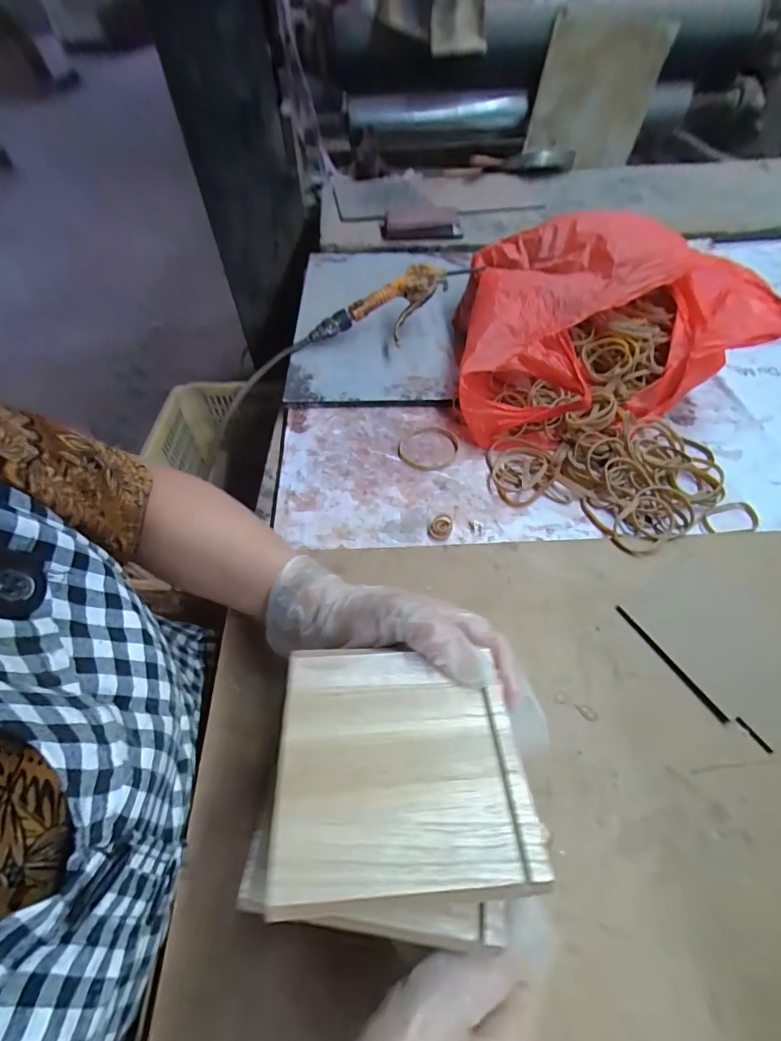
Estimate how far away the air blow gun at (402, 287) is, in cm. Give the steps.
Edges: (305, 340), (478, 270)
Real size ~ 24.5 cm
Size in the image = sqrt((478 - 305)**2 + (340 - 270)**2) = 187 px
Focal length ~ 440 px
Distance from the camera = focal length * real size / size in the image = 440 * 24.5 / 187 = 57.6 cm
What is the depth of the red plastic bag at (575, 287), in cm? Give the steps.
Edges: (459, 362), (780, 299)
Real size ~ 40.0 cm
Size in the image = sqrt((780 - 459)**2 + (362 - 299)**2) = 327 px
Distance from the camera = focal length * real size / size in the image = 440 * 40.0 / 327 = 53.8 cm
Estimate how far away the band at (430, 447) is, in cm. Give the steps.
Edges: (396, 448), (458, 448)
Real size ~ 6.9 cm
Size in the image = 458 - 396 = 62 px
Distance from the camera = focal length * real size / size in the image = 440 * 6.9 / 62 = 49.0 cm
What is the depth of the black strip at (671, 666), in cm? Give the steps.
Edges: (615, 607), (727, 723)
Real size ~ 12.7 cm
Size in the image = sqrt((727 - 615)**2 + (723 - 607)**2) = 161 px
Distance from the camera = focal length * real size / size in the image = 440 * 12.7 / 161 = 34.7 cm
